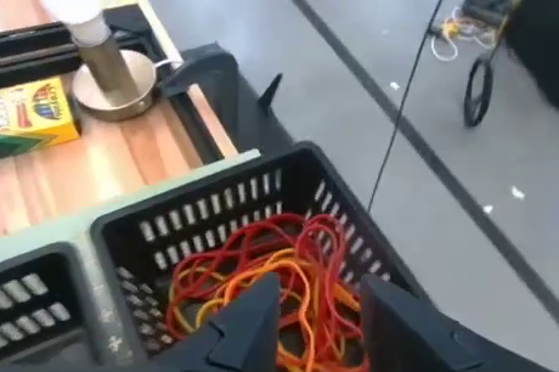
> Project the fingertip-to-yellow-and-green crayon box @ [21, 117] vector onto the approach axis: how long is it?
32.5 centimetres
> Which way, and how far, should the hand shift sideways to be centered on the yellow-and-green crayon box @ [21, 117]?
Left 29.2 centimetres
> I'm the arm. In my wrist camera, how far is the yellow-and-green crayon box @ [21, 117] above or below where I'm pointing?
Up 1.4 centimetres
